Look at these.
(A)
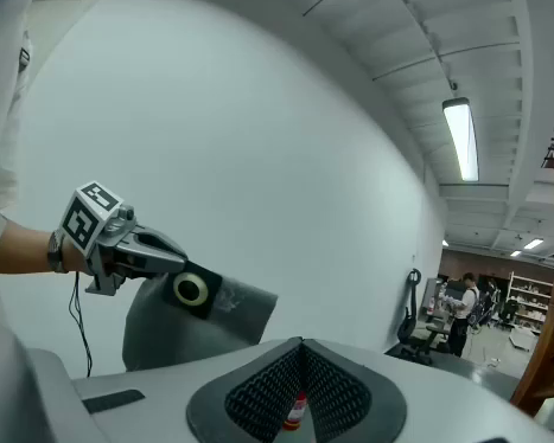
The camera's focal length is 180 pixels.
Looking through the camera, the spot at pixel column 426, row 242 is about 77 in away.
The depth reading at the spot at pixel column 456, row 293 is 127 in.
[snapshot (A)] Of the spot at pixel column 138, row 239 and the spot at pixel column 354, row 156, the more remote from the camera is the spot at pixel column 354, row 156.
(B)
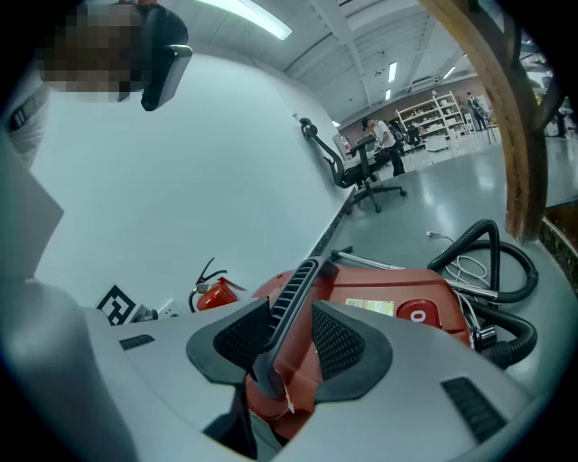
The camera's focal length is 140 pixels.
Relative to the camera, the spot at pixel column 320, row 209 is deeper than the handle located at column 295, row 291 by 43 in.
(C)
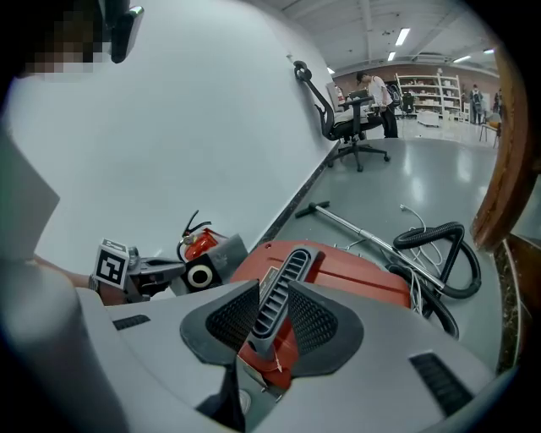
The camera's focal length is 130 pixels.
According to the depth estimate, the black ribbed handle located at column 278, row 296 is 5 in from the camera.
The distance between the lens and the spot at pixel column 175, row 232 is 17 in.
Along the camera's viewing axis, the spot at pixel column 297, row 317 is 4 in out.
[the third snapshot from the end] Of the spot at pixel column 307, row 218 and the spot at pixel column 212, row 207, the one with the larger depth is the spot at pixel column 307, row 218.
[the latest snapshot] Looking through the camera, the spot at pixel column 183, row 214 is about 18 in away.
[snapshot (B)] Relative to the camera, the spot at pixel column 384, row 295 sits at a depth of 4 in.
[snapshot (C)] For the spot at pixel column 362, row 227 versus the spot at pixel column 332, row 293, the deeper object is the spot at pixel column 362, row 227.
